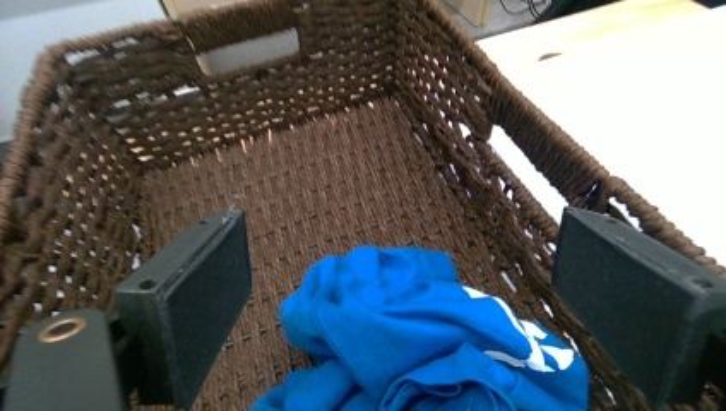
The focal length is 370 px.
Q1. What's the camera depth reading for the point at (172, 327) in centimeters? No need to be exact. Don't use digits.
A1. Six centimetres

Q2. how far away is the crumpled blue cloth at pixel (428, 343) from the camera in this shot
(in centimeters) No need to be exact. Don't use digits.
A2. Sixteen centimetres

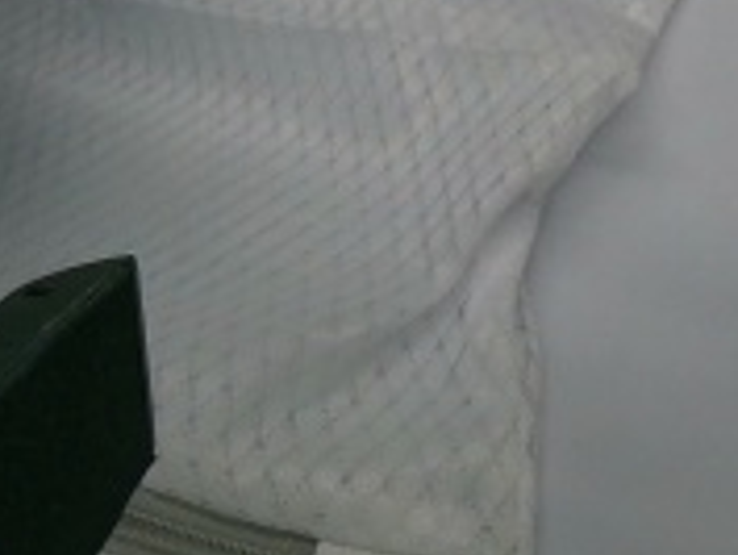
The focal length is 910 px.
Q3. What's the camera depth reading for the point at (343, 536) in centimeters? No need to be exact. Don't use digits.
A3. Fifteen centimetres

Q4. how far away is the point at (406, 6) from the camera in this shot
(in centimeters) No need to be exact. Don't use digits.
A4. Twenty-three centimetres

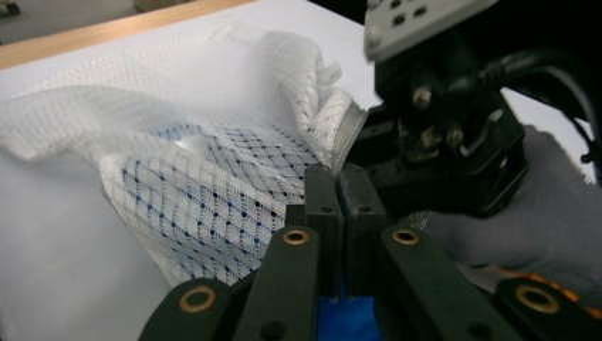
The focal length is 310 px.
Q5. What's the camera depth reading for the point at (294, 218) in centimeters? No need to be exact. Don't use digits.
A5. Nine centimetres

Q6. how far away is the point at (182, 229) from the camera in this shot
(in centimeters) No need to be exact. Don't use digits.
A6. Fourteen centimetres

